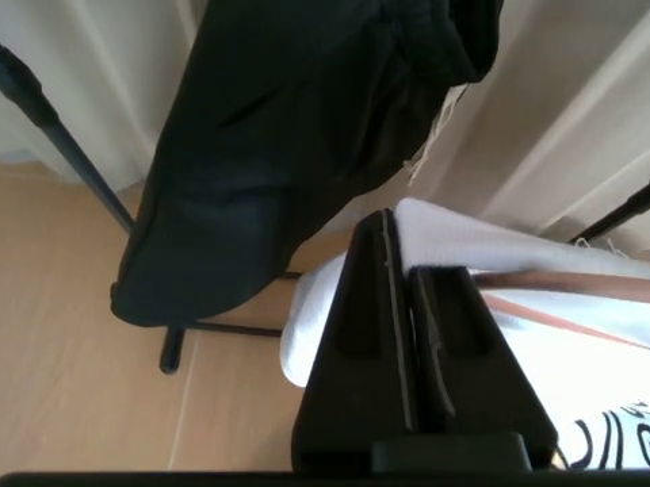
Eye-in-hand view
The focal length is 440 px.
Operator: Let me know the depth of the spot at (378, 153). Reply in plain English.
Robot: In this image, the depth of the spot at (378, 153) is roughly 368 mm.
Operator: Let me know the depth of the spot at (225, 349). Reply in plain English.
Robot: In this image, the depth of the spot at (225, 349) is roughly 1171 mm.
Operator: Let me know the depth of the spot at (153, 432). Reply in plain English.
Robot: In this image, the depth of the spot at (153, 432) is roughly 1056 mm.
Operator: Let me know the depth of the spot at (31, 326). Reply in plain English.
Robot: In this image, the depth of the spot at (31, 326) is roughly 1147 mm.
